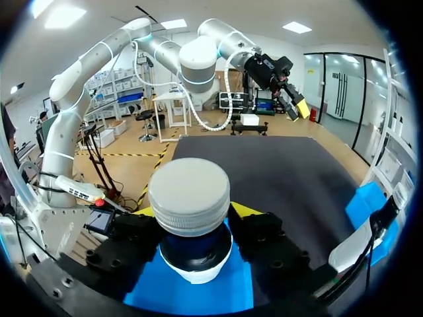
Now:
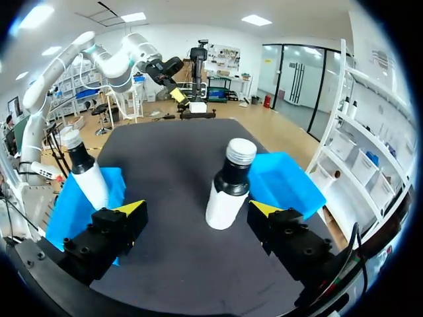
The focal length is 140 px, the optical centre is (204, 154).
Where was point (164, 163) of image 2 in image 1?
[274, 198]
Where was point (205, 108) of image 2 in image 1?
[257, 121]
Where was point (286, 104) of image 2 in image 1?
[329, 118]
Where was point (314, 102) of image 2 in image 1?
[358, 116]
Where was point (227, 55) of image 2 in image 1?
hidden
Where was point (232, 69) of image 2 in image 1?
hidden
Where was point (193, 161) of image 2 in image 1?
[302, 194]
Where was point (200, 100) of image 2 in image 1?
[251, 112]
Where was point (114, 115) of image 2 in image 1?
[161, 122]
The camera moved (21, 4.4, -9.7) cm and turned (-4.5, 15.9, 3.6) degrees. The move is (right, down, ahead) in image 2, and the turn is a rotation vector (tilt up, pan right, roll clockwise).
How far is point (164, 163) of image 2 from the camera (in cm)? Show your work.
Match in image 1: (274, 198)
Lens distortion: too large to triangulate
Depth by eye ≈ 43.4 cm
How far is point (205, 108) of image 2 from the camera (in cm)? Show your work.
Match in image 1: (257, 121)
Lens distortion: too large to triangulate
Depth by eye ≈ 249.0 cm
